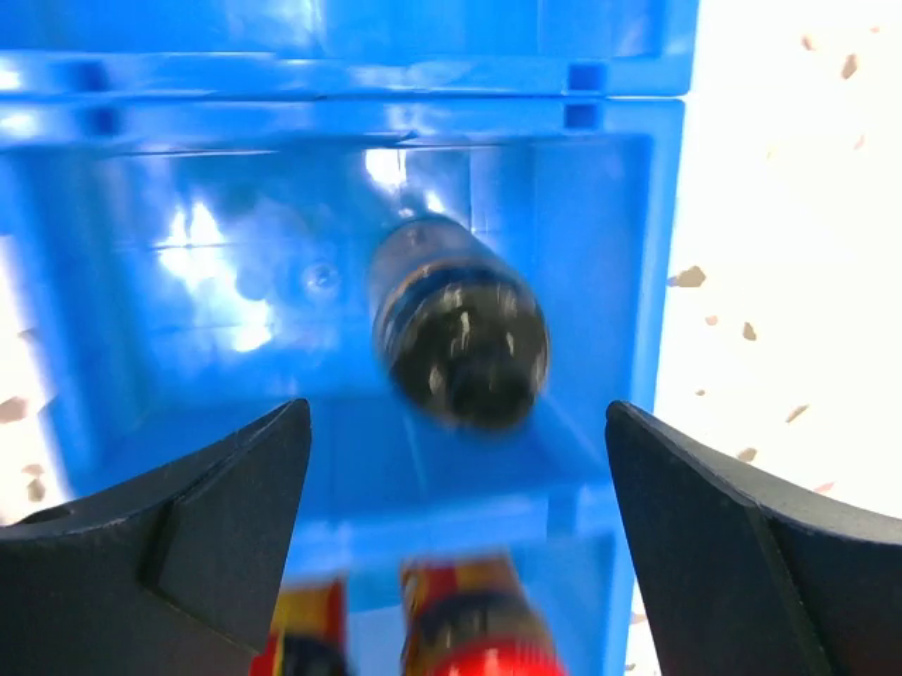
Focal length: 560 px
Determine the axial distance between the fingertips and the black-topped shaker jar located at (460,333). 0.035 m.
